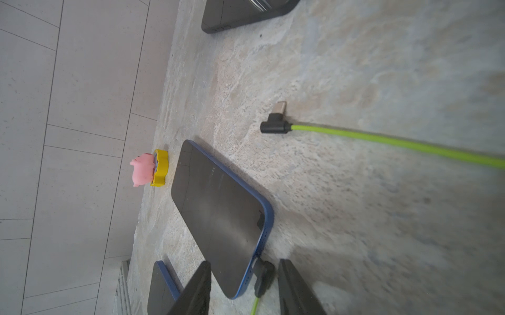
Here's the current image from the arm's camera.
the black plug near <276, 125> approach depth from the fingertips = 0.04 m
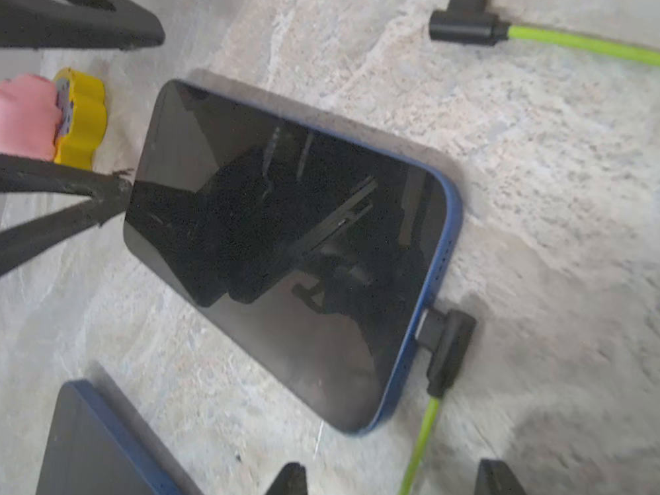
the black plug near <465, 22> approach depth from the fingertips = 0.06 m
